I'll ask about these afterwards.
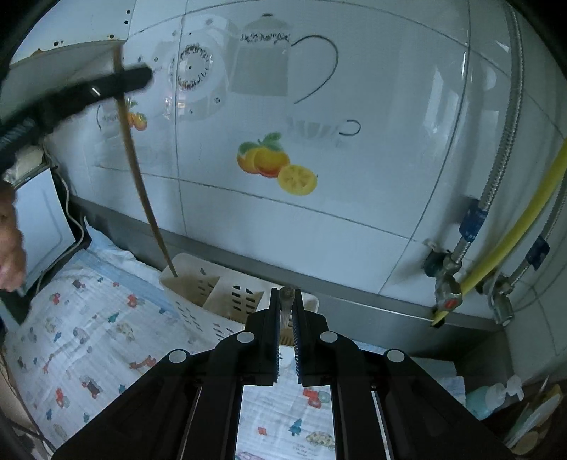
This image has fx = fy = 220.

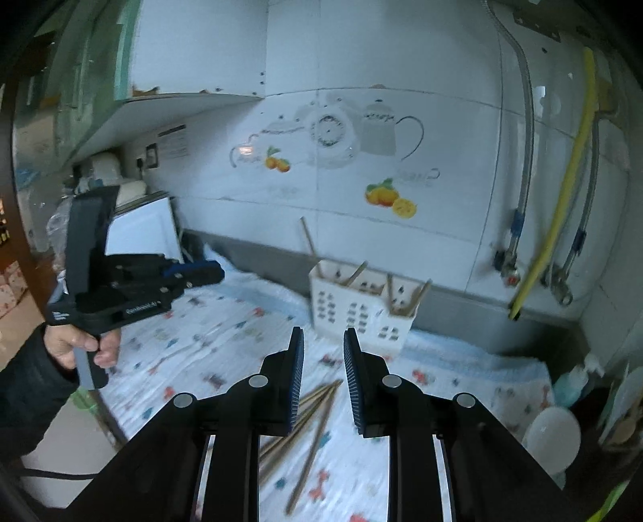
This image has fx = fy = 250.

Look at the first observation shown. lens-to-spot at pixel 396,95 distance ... 0.154 metres
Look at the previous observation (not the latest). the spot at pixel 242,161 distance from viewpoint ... 0.246 metres
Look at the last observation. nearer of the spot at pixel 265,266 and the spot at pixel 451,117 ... the spot at pixel 451,117
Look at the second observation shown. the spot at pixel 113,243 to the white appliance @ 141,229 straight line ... 0.092 metres
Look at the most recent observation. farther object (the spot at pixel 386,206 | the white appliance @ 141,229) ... the white appliance @ 141,229
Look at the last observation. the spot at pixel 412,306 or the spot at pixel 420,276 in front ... the spot at pixel 412,306
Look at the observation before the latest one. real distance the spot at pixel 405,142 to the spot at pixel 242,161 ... 0.185 metres
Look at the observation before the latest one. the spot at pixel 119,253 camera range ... 0.392 metres
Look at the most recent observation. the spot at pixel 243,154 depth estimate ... 0.503 metres
